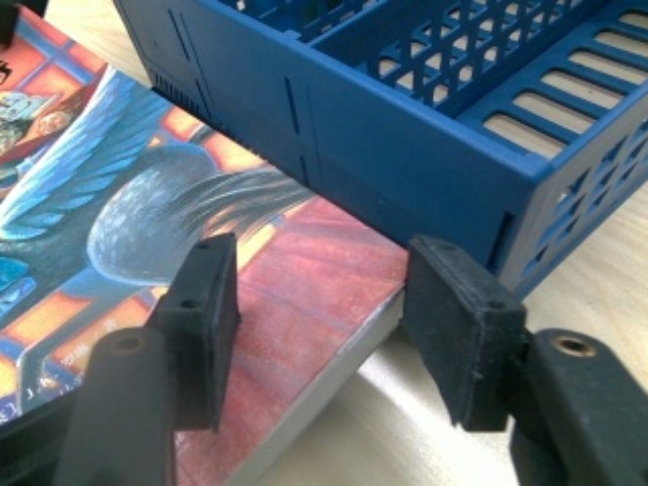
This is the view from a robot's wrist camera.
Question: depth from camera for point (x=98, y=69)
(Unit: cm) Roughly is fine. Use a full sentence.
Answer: Point (x=98, y=69) lies at roughly 17 cm from the camera.

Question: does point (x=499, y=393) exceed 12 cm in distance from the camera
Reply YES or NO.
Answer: NO.

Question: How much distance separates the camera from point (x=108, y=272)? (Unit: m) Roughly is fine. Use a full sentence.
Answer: From the viewpoint of this photo, point (x=108, y=272) is 0.12 m away.

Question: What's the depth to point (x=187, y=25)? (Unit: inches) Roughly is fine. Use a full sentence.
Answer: Point (x=187, y=25) sits 7 in from the camera.

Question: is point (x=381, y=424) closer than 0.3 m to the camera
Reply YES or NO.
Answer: YES.

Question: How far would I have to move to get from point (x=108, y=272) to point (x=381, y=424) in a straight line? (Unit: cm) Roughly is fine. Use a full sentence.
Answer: Taking depth into account, point (x=108, y=272) and point (x=381, y=424) are 11 cm apart.

